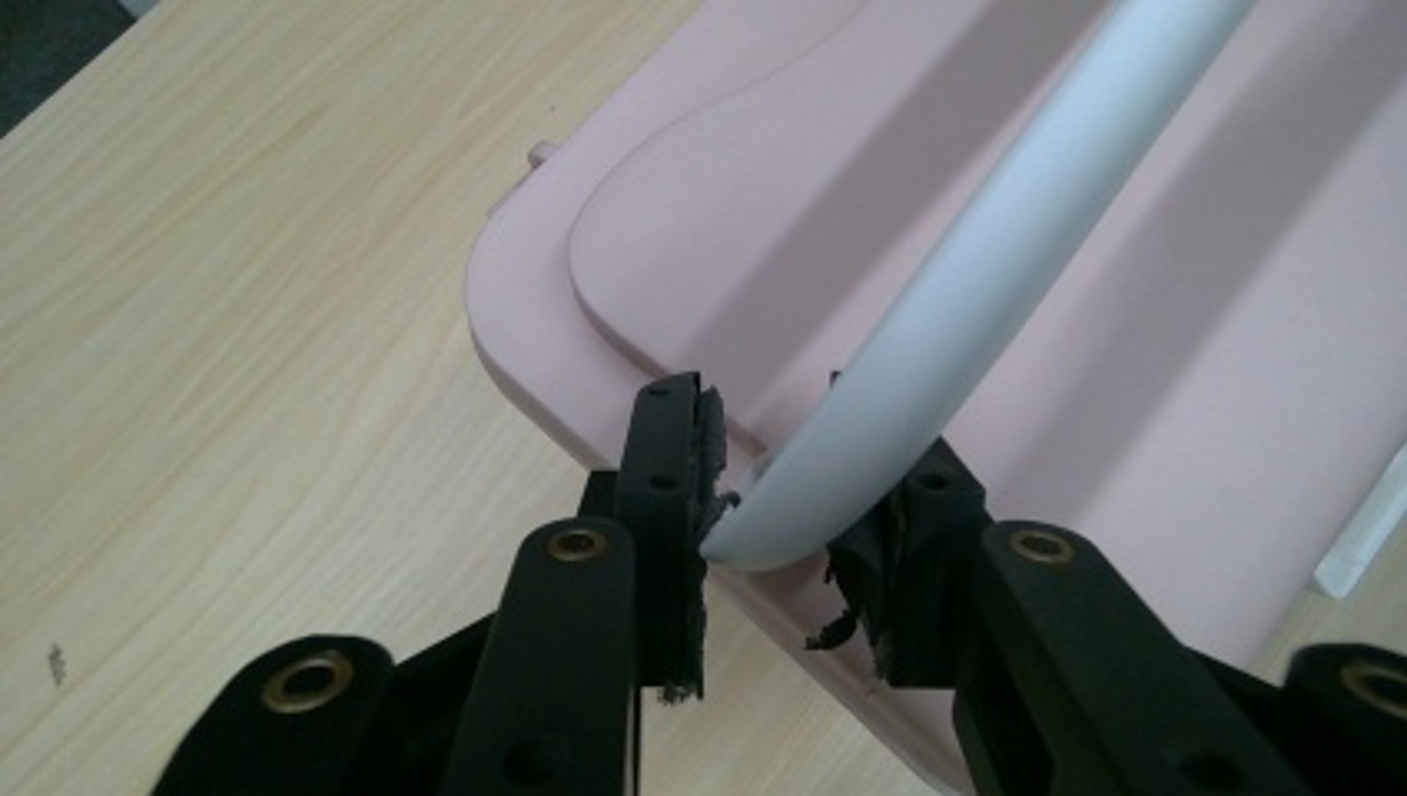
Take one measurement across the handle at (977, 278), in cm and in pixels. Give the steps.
Physical span ≈ 1.1 cm
Opposite edges: (937, 247), (1027, 316)
Apparent span = sqrt((1027 - 937)^2 + (316 - 247)^2) = 113 px
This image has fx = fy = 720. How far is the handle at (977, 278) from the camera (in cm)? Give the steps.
Depth = focal length * physical span / apparent span = 720 * 1.1 / 113 = 7.0 cm
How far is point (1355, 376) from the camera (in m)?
0.126
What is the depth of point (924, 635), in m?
0.085
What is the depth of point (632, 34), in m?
0.327
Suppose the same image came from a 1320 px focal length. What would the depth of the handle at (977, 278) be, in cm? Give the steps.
Depth = focal length * physical span / apparent span = 1320 * 1.1 / 113 = 12.8 cm
